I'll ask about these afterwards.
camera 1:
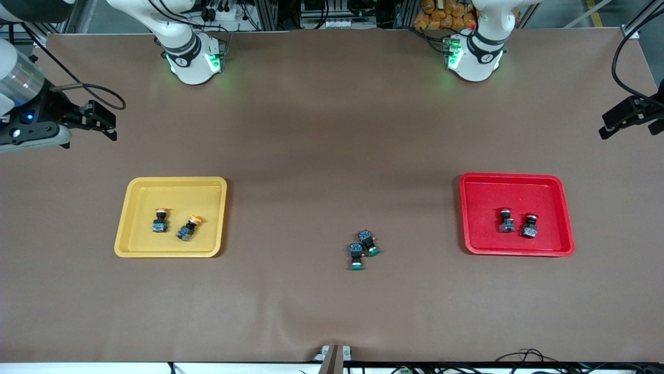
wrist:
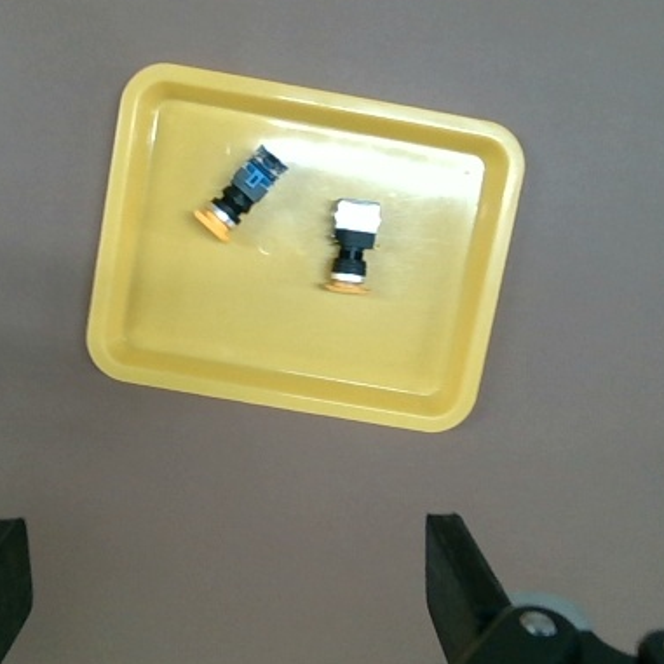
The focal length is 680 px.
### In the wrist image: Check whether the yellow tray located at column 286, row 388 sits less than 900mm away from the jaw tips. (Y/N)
Y

